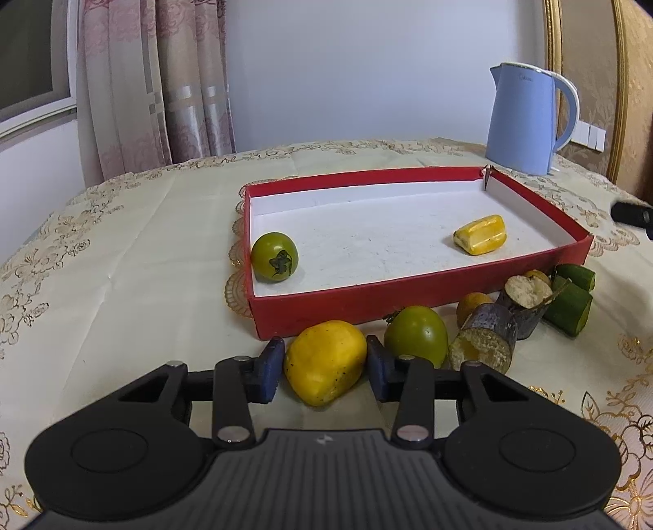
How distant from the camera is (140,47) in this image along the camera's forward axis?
543mm

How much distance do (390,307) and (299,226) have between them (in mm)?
142

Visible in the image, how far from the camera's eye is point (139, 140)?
2.168 ft

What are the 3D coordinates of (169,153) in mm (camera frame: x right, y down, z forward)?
(-450, -347, 759)

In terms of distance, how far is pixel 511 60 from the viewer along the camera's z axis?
77.6 cm

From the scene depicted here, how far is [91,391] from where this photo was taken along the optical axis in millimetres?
138

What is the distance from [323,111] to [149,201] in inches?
36.99

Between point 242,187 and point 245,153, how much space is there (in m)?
0.217

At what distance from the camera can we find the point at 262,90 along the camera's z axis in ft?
3.608

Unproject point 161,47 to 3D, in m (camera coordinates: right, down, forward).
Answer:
(-0.468, -0.647, 0.600)

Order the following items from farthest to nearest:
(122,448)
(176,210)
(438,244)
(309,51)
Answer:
1. (309,51)
2. (176,210)
3. (438,244)
4. (122,448)

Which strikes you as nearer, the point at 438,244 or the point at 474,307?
the point at 474,307

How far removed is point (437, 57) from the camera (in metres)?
0.885

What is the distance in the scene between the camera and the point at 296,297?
0.165 meters

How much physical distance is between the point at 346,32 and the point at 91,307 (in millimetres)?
1224

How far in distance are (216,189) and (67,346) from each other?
0.977 feet

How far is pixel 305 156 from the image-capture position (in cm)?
50.5

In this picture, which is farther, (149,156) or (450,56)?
(450,56)

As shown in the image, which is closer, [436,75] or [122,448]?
[122,448]

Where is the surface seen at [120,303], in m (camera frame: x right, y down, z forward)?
(-0.165, 0.025, 0.207)

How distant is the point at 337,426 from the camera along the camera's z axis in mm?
131

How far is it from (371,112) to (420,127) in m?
0.201

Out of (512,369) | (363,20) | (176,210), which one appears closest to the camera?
(512,369)
